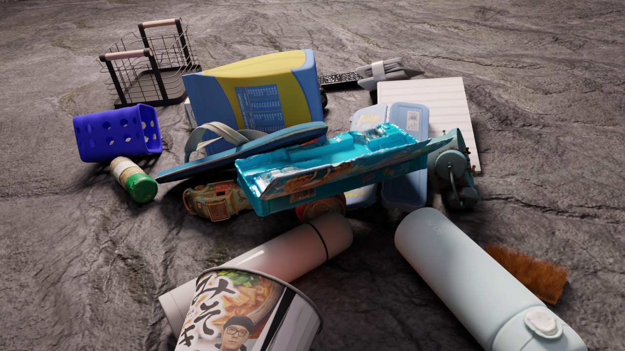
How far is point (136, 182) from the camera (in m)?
0.685
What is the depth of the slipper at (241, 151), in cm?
63.3
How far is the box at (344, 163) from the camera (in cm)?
51.4
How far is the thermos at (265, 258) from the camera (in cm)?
49.9
